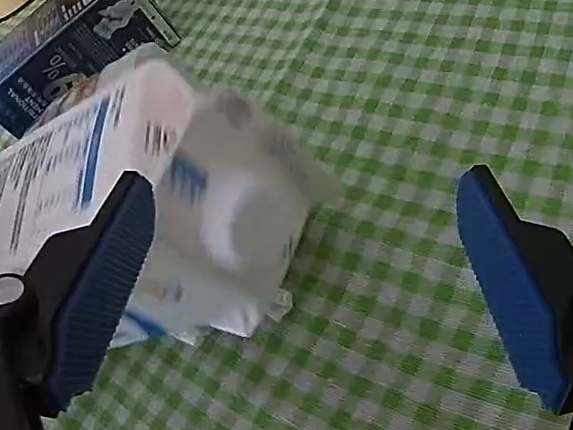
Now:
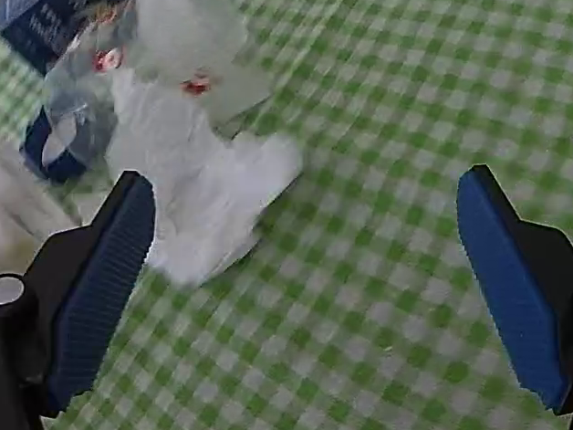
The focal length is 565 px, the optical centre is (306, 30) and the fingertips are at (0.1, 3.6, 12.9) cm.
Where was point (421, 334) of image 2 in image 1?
[412, 346]
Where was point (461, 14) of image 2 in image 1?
[399, 71]
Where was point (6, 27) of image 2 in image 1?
out of view
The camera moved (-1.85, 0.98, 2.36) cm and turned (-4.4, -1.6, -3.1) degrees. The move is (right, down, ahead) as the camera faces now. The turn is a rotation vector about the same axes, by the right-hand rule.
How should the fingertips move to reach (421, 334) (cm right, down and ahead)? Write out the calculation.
In image 1: (412, 346)
Lens distortion: too large to triangulate
Depth by eye ≈ 16.1 cm
Right of the camera ≈ 3.7 cm
Down from the camera ≈ 9.8 cm
Offset = (right, down, depth) - fingertips = (3.7, 9.8, 16.1) - (0.1, 3.6, 12.9) = (3.6, 6.2, 3.2) cm
Would closing now pinch that exact spot? no
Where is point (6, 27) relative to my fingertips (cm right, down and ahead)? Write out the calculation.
In image 1: out of view, so can't triangulate
Depth by eye ≈ 30.4 cm
Right of the camera ≈ -18.0 cm
Down from the camera ≈ -0.2 cm
Offset = (right, down, depth) - fingertips = (-18.0, -0.2, 30.4) - (0.1, 3.6, 12.9) = (-18.1, -3.8, 17.5) cm
Would closing now pinch that exact spot? no
